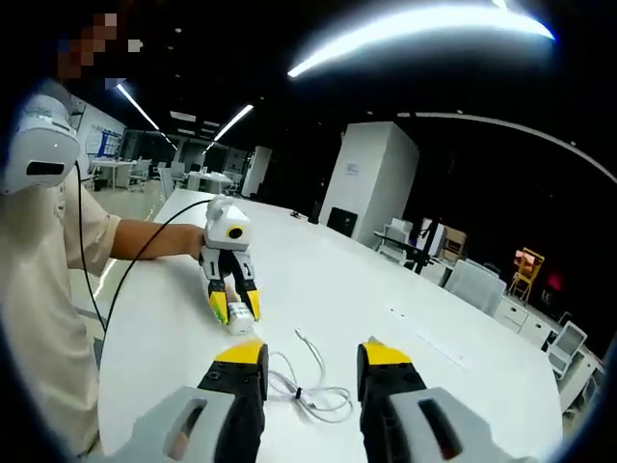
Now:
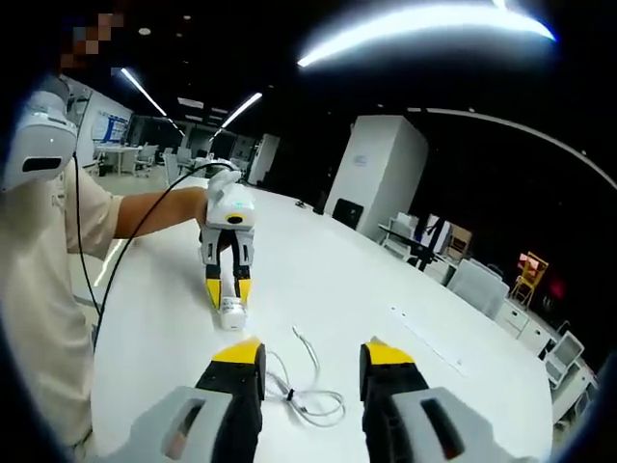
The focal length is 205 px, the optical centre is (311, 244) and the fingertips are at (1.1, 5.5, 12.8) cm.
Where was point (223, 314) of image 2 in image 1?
[231, 320]
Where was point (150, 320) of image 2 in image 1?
[156, 332]
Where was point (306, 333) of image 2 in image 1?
[309, 335]
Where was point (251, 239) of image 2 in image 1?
[248, 258]
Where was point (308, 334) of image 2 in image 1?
[311, 336]
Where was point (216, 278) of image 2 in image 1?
[221, 291]
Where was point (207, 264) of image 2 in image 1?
[211, 279]
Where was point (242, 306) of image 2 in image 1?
[250, 312]
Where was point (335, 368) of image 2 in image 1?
[340, 366]
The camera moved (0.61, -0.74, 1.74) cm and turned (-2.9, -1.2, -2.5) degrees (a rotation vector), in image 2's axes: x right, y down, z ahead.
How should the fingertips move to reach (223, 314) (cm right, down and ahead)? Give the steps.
Match in image 1: (231, 320)
Lens distortion: significant, but it mostly cancels in the depth
Without the rotation = (231, 320) rotated by (2.9, 1.2, 2.5) degrees = (234, 305)
Disparity in x = 234 - 223 = 11 px
Pixels from centre = 234 - 311 = -77 px
Depth = (focal length · move right - pixels from centre · move ahead) / disparity = (205 · 0.61 - (-77) · 1.74) / 11 = (125.05 - (-133.98)) / 11 = 259.03 / 11 = 23.5 cm
Right of the camera ≈ -11.4 cm
Down from the camera ≈ 9.1 cm
From the fingertips = (right, down, depth) - fingertips = (-11.4, 9.1, 23.5) - (1.1, 5.5, 12.8) = (-12.5, 3.6, 10.7) cm
Is that point where the fingertips would close? no
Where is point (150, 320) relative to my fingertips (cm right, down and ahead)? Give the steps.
Match in image 1: (156, 332)
Lens distortion: too large to triangulate
Estimated depth ≈ 20.0 cm
Right of the camera ≈ -21.9 cm
Down from the camera ≈ 10.4 cm
From the fingertips = (right, down, depth) - fingertips = (-21.9, 10.4, 20.0) - (1.1, 5.5, 12.8) = (-23.0, 4.9, 7.2) cm
Is that point where the fingertips would close? no
